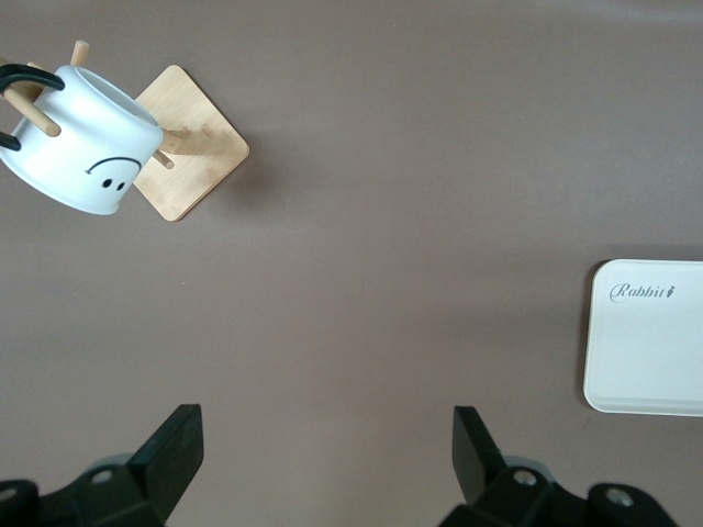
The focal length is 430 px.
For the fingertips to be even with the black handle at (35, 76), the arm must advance 15.1 cm.
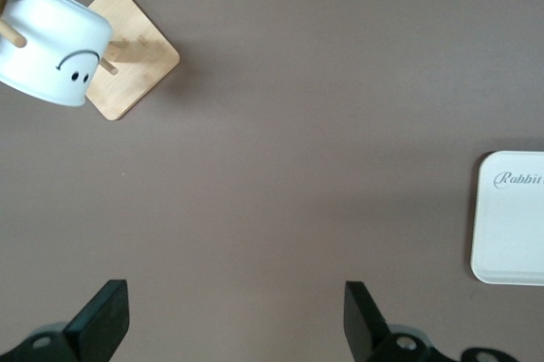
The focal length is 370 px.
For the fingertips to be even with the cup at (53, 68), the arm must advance 17.1 cm.
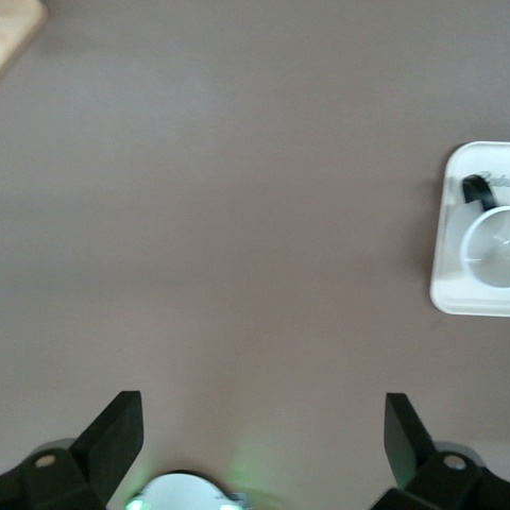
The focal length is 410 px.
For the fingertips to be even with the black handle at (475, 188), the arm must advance 29.3 cm.
